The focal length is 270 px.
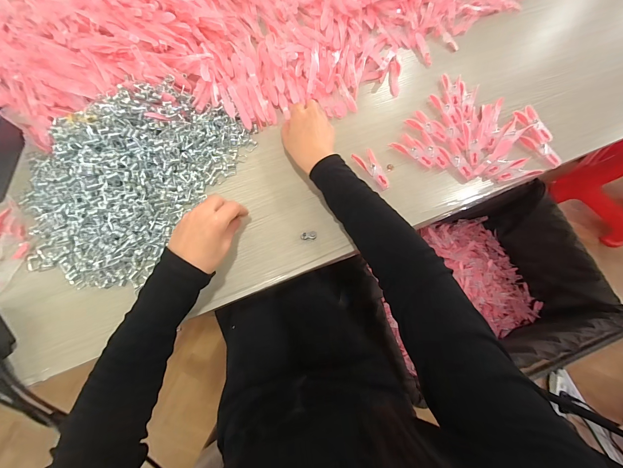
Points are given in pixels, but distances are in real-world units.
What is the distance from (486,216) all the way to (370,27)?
818 mm

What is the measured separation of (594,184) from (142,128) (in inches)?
62.85

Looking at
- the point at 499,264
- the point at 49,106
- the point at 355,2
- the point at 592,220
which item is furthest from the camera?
the point at 592,220

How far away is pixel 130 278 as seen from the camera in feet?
1.24

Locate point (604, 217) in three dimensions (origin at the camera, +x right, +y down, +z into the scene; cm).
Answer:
(126.5, -7.1, 118.6)

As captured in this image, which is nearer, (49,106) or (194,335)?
(49,106)

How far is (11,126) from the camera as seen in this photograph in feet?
1.36

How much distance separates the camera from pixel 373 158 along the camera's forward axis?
452 millimetres

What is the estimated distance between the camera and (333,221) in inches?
16.81

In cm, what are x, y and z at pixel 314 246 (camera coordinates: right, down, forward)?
(0.3, 1.8, 41.4)

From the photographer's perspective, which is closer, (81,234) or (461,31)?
(81,234)

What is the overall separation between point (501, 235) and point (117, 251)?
1182 millimetres

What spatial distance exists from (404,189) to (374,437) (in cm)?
33.9

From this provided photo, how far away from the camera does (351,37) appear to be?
53.3cm

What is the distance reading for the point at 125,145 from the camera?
1.321ft

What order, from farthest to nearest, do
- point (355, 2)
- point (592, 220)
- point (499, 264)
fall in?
1. point (592, 220)
2. point (499, 264)
3. point (355, 2)

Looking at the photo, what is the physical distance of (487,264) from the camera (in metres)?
0.96

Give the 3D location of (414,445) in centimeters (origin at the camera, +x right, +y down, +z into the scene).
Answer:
(8.3, 17.0, 21.8)

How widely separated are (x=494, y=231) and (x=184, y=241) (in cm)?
112.0

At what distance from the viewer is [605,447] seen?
0.97 m

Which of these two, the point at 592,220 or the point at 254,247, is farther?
the point at 592,220

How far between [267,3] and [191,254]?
54.1 centimetres

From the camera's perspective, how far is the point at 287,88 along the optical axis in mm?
477
